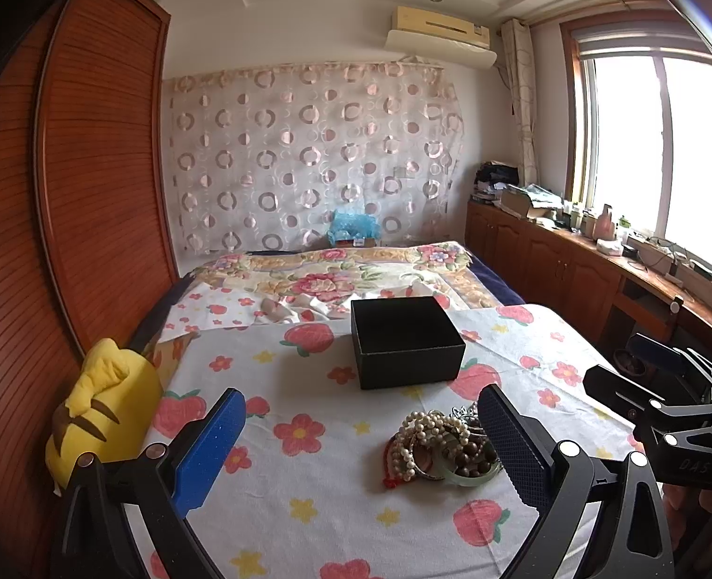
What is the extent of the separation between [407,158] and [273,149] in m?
0.989

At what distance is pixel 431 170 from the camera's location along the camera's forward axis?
2.062 m

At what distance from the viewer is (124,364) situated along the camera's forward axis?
427 mm

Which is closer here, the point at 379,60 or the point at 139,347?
the point at 139,347

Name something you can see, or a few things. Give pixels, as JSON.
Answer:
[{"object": "yellow plush toy", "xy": [104, 411]}]

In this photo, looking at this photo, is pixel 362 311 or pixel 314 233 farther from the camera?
pixel 314 233

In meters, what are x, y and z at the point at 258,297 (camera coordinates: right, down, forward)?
(-0.393, 0.031, 1.125)

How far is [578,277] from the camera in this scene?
1.186m

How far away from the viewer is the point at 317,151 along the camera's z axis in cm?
192.0

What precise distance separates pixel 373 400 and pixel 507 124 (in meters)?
2.599

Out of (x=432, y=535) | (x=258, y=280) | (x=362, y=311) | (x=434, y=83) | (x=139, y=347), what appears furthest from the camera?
(x=434, y=83)

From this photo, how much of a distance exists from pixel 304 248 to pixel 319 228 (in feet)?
0.646

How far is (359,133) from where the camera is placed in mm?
1905

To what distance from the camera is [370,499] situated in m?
0.206

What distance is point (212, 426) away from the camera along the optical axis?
3.11 inches

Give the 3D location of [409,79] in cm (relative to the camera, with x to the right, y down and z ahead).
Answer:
(38.9, -159.3, 173.9)

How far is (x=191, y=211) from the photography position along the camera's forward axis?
1909mm

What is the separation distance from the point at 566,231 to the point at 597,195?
52.6 centimetres
